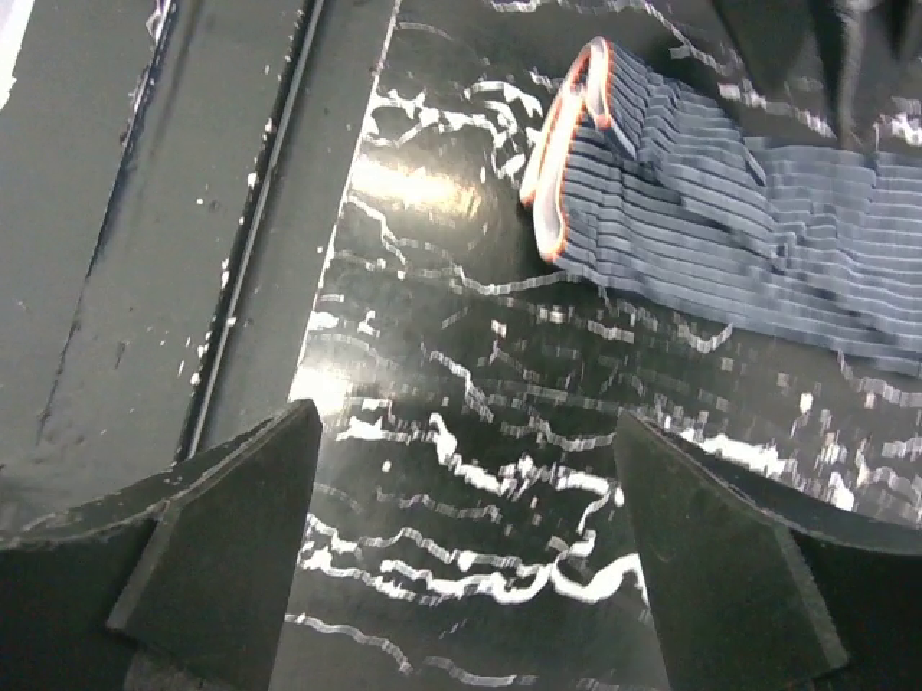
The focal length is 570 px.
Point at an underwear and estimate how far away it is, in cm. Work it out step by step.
Location: (754, 233)
Edges: (706, 317), (774, 141)
Size in pixels = √((774 - 706)² + (317 - 141)²) = 189 px
True size ≈ 9.0 cm
Depth = focal length · true size / size in pixels = 570 · 9.0 / 189 = 27.1 cm
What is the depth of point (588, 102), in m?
0.243
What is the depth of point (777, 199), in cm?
26.8
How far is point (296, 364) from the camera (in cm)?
27.2
